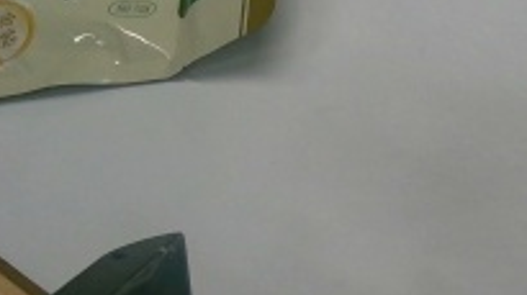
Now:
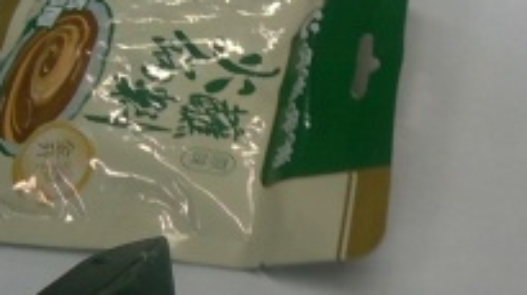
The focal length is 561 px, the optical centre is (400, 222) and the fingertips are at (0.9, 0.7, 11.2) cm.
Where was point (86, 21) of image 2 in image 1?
out of view
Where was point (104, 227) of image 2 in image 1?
[50, 72]
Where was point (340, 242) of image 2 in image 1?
[241, 23]
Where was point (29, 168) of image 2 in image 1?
out of view
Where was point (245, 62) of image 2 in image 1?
out of view
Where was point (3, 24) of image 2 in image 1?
out of view
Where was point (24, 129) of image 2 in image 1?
out of view
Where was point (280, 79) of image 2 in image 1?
out of view
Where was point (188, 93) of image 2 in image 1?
out of view
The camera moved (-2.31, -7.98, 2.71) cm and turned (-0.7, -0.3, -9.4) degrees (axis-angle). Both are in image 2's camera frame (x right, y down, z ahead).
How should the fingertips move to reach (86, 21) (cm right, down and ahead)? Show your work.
Match in image 1: out of view, so can't triangulate
Depth by eye ≈ 20.7 cm
Right of the camera = (x - centre x) · depth / focal length = (86 - 400) · 20.7 / 561 = -11.6 cm
Down from the camera = (y - centre y) · depth / focal length = (21 - 222) · 20.7 / 561 = -7.4 cm
From the fingertips = (right, down, depth) - fingertips = (-11.6, -7.4, 20.7) - (0.9, 0.7, 11.2) = (-12.5, -8.1, 9.5) cm
Between the fingers? no
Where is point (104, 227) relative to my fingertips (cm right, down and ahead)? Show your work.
Match in image 1: (50, 72)
Lens distortion: small
Corrected for the turn = (50, 72) rotated by (0.7, 0.3, 9.4) degrees = (82, 10)
Shift in y = 10 - 227 = -217 px
Pixels from centre = 10 - 222 = -212 px
Depth = (focal length · move down - pixels from centre · move ahead) / shift = (561 · (-7.98) - (-212) · 2.71) / (-217) = (-4476.78 - (-574.52)) / (-217) = -3902.26 / (-217) = 18.0 cm
Right of the camera = (x - centre x) · depth / focal length = (104 - 400) · 18.0 / 561 = -9.5 cm
Down from the camera = (y - centre y) · depth / focal length = (227 - 222) · 18.0 / 561 = 0.2 cm
From the fingertips = (right, down, depth) - fingertips = (-9.5, 0.2, 18.0) - (0.9, 0.7, 11.2) = (-10.4, -0.5, 6.8) cm
Between the fingers? no
